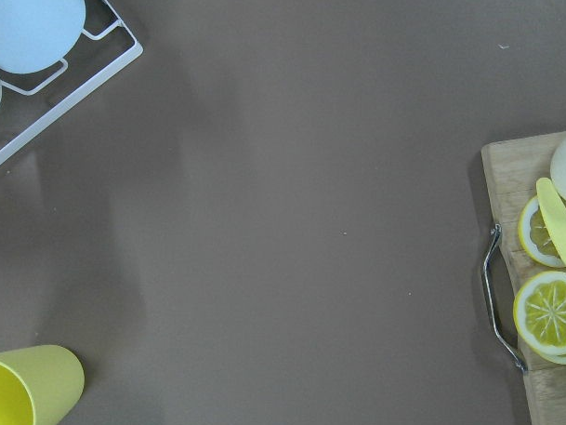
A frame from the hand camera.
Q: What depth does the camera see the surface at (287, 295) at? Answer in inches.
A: around 13.7 inches
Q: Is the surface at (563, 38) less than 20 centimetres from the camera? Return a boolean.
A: false
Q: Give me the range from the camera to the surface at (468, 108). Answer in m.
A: around 0.351 metres
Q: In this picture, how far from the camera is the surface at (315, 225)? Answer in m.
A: around 0.351 metres
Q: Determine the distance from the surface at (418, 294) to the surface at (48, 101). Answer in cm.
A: around 34.7 centimetres
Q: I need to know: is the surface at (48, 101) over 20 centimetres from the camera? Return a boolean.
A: true
